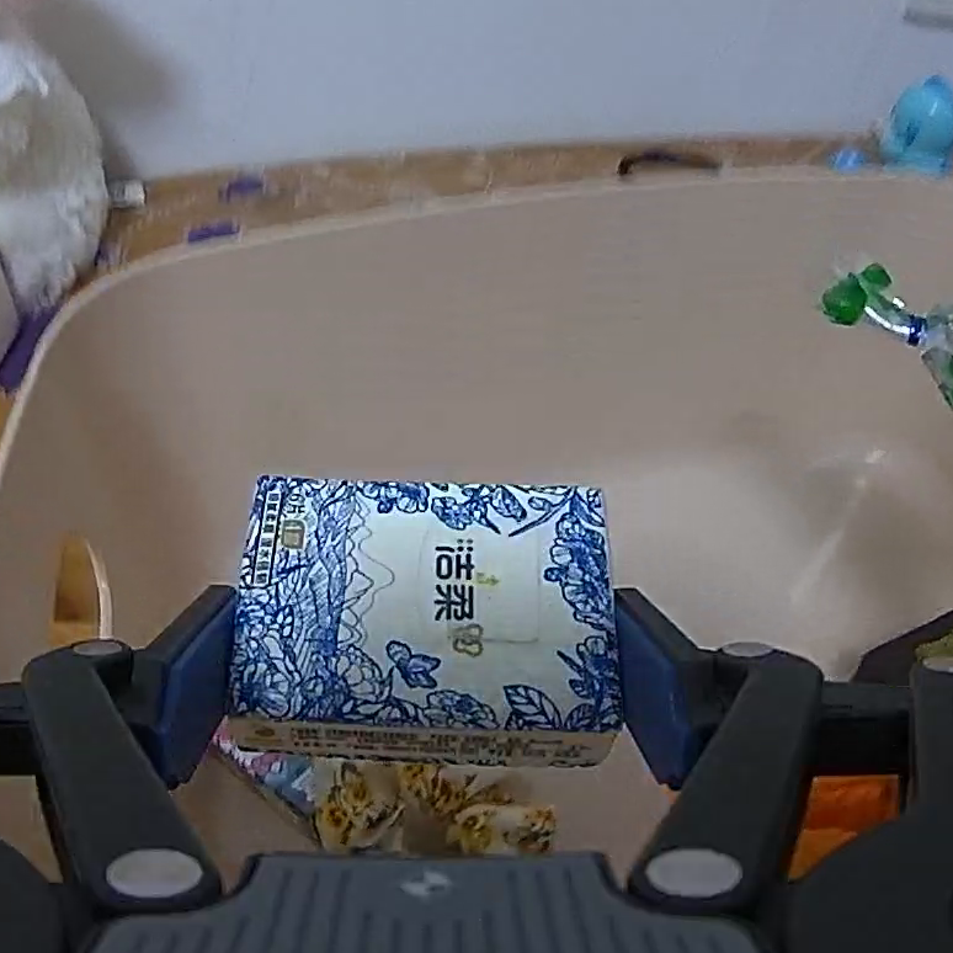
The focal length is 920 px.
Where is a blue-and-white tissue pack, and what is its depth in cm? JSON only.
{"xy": [400, 618], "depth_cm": 13.8}
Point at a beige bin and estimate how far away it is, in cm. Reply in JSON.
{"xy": [640, 341], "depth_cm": 28.6}
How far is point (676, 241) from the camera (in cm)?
26.8
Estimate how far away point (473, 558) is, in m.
0.145
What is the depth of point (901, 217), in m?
0.271
